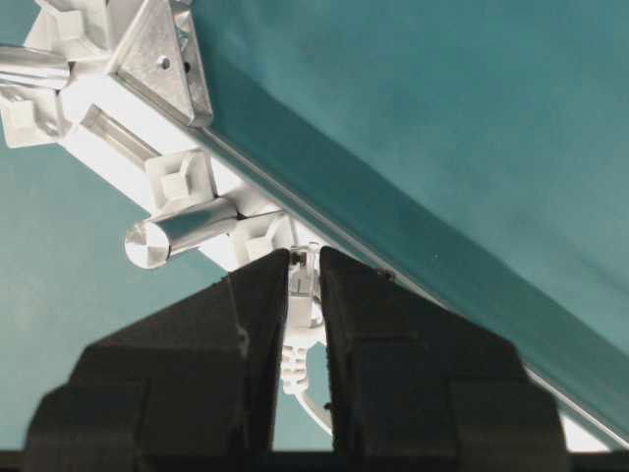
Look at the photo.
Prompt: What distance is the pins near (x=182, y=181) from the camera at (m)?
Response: Depth: 0.190 m.

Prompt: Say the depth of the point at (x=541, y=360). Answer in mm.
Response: Estimated at 210 mm.

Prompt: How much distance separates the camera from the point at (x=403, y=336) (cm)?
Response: 9.0 cm.

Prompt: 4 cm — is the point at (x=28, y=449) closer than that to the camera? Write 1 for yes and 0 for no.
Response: 0

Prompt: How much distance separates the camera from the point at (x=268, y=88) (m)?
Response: It's roughly 0.221 m from the lens.

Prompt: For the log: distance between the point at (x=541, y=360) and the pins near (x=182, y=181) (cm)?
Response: Best guess: 12.9 cm.

